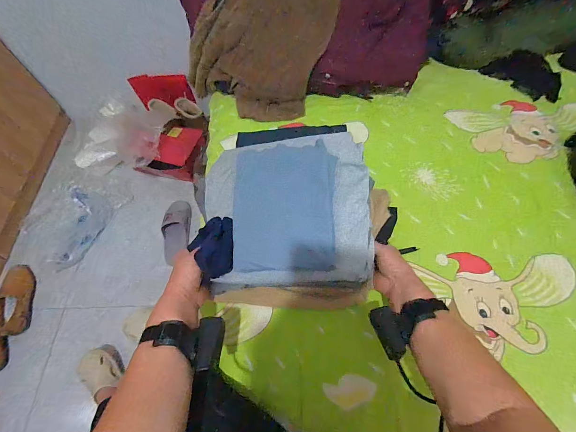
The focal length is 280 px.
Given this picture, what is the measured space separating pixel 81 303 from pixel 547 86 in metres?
1.69

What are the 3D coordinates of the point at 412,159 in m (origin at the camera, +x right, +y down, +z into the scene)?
(0.300, -0.135, 0.684)

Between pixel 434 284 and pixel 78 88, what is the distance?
139.2cm

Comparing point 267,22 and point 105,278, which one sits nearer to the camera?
point 267,22

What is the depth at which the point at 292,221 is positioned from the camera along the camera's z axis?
436 mm

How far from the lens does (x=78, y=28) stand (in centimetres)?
104.2

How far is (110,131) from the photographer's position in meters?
1.27

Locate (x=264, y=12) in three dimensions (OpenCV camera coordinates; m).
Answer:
(-0.057, -0.494, 0.691)

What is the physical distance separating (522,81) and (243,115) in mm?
790

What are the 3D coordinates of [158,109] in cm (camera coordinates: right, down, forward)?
(-64.1, -52.9, 140.9)

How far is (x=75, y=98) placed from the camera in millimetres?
1130

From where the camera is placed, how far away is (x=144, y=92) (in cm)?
133.3

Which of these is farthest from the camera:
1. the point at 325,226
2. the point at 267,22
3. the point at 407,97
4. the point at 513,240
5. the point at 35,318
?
the point at 35,318

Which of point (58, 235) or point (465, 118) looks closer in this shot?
point (465, 118)

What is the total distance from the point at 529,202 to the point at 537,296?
0.668 ft

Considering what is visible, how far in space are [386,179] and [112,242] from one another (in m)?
1.13

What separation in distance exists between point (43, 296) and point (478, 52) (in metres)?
1.67

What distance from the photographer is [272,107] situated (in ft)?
2.45

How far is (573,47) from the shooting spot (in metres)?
0.83

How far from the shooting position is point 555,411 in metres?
0.48

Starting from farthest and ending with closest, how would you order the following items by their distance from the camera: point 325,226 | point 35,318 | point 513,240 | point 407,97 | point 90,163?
1. point 90,163
2. point 35,318
3. point 407,97
4. point 513,240
5. point 325,226

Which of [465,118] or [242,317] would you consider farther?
[465,118]

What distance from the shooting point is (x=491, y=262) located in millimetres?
567
